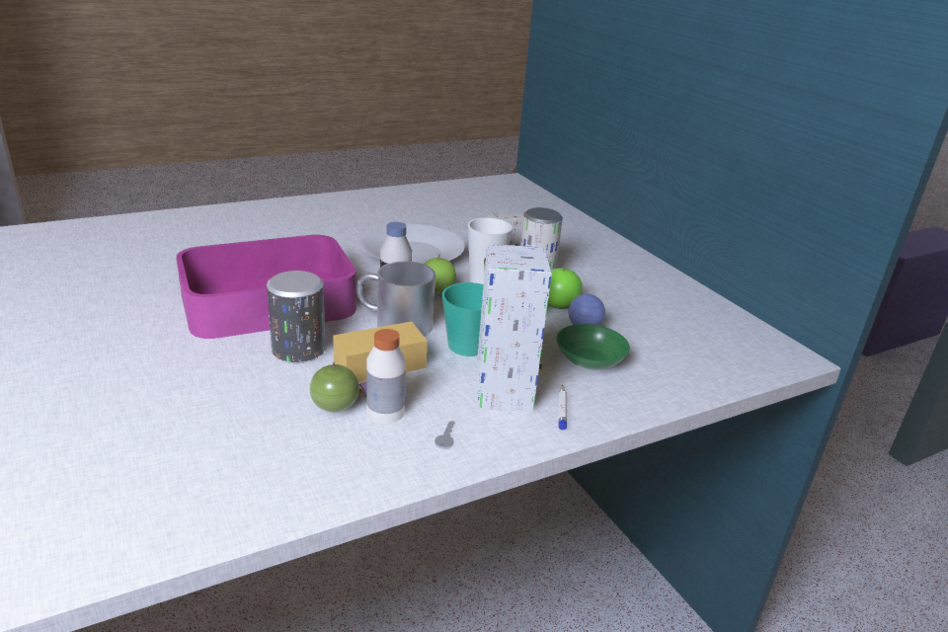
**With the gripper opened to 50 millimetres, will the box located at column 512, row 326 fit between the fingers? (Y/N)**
N

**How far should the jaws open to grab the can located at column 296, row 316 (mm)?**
71 millimetres

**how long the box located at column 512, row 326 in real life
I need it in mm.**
211 millimetres

